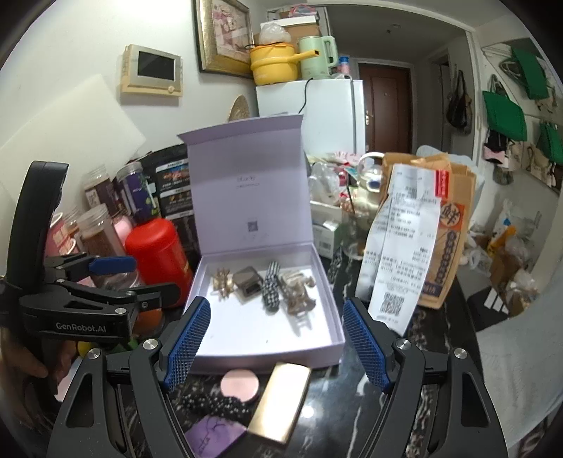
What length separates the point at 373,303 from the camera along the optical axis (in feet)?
0.985

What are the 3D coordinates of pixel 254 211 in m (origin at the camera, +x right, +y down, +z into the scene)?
(-0.042, -0.053, 0.402)

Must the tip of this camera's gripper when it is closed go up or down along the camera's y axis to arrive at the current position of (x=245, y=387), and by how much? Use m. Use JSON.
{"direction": "down", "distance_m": 0.149}

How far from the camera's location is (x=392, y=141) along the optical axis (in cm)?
311.2

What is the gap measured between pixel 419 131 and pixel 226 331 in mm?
3797

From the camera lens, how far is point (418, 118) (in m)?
2.515

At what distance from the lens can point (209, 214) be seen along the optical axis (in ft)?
1.316

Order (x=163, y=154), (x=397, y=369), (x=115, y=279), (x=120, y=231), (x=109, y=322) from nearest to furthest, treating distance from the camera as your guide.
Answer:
(x=397, y=369), (x=109, y=322), (x=115, y=279), (x=120, y=231), (x=163, y=154)

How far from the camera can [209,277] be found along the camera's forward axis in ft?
1.402

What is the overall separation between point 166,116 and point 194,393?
70.1 cm

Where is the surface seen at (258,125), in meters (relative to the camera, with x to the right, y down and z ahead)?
(-0.034, -0.204, 0.345)

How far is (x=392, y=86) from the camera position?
8.381 ft

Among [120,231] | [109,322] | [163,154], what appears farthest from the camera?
[163,154]

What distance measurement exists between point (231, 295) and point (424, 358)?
367mm

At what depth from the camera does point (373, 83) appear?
265.7 centimetres

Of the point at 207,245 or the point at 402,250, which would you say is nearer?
the point at 402,250

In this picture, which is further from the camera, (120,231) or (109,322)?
(120,231)

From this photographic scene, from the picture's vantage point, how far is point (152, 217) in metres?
0.361

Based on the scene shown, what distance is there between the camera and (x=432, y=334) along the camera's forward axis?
0.865 ft

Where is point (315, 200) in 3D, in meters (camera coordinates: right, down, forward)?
(0.092, -0.096, 0.511)

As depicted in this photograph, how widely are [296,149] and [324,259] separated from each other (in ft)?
0.775

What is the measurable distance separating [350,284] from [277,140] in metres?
0.306

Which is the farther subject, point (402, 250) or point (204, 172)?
point (204, 172)

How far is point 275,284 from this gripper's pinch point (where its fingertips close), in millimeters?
242

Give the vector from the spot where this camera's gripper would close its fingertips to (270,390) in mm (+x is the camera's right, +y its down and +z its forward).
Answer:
(-10, 139, 80)

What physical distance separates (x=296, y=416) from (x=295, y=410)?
1.3 centimetres

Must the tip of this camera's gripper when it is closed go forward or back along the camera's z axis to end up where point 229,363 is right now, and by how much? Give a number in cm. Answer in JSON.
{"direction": "forward", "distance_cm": 11.5}
